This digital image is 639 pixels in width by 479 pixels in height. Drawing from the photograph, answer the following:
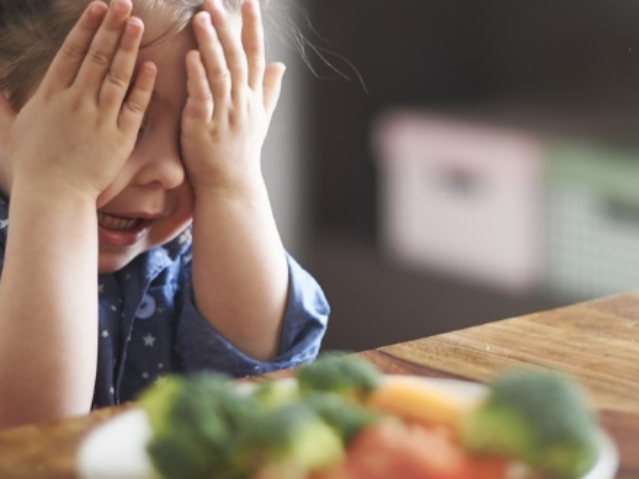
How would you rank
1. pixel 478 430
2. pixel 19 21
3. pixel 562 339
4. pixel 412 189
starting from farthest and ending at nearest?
pixel 412 189, pixel 19 21, pixel 562 339, pixel 478 430

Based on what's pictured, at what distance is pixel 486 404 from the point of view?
58cm

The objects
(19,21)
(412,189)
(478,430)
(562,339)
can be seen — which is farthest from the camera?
(412,189)

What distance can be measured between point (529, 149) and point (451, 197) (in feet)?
0.75

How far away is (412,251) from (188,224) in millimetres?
1627

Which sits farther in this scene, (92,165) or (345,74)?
(345,74)

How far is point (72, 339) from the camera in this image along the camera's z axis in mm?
913

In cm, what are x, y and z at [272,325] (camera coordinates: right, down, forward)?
(-3, 6, 107)

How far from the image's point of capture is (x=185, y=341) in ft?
3.54

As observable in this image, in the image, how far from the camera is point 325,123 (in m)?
2.94

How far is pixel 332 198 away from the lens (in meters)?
3.00

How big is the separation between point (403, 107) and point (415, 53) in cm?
11

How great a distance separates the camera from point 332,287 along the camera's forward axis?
296 centimetres

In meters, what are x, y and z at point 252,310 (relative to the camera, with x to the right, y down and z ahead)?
(-0.05, 0.05, 1.06)

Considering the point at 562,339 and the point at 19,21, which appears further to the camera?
the point at 19,21

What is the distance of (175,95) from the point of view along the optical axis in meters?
0.96

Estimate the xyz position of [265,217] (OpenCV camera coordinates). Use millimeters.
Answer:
(-39, -16, 1066)

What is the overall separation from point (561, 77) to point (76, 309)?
1.97m

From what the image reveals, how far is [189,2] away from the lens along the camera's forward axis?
101cm

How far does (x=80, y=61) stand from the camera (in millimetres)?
905

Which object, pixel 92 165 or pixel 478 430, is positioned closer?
pixel 478 430

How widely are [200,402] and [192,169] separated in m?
0.47

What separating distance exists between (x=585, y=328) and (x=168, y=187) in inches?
12.0
